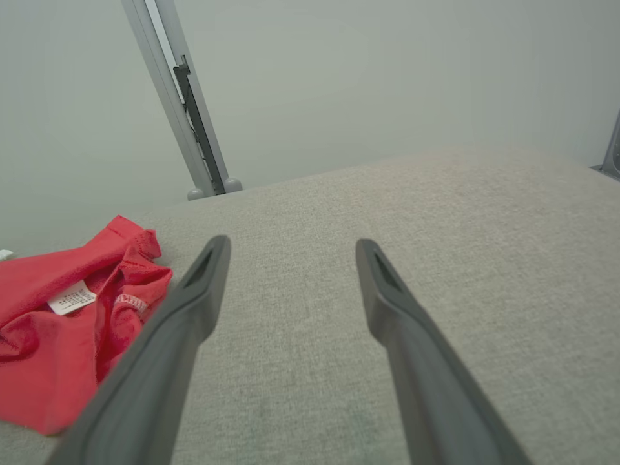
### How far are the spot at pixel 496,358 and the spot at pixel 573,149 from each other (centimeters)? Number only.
90.5

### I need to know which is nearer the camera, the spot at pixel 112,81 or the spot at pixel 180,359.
spot at pixel 180,359

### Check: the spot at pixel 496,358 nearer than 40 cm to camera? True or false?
true

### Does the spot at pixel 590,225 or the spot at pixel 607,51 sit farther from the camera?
spot at pixel 607,51

